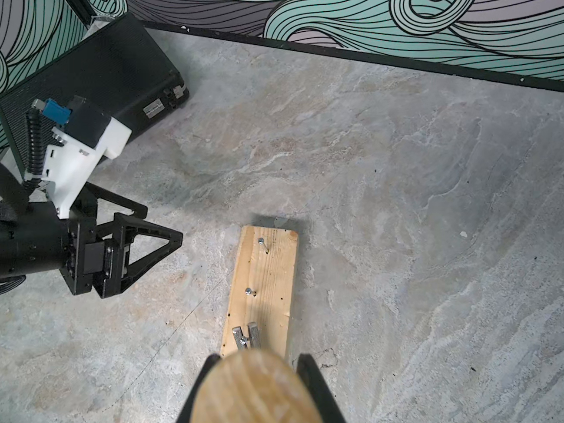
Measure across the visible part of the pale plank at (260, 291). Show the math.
Real size ≈ 7.9 cm
Opposite edges: (230, 289), (291, 295)
Size in the image = √((291 − 230)² + (295 − 289)²) = 61 px
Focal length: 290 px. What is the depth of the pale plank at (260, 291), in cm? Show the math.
Depth = focal length × real size / size in the image = 290 × 7.9 / 61 = 37.6 cm
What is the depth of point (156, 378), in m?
0.39
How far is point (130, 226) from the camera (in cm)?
26.7
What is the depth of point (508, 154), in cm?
43.0
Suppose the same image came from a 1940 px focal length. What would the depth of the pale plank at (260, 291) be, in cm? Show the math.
Depth = focal length × real size / size in the image = 1940 × 7.9 / 61 = 251.2 cm
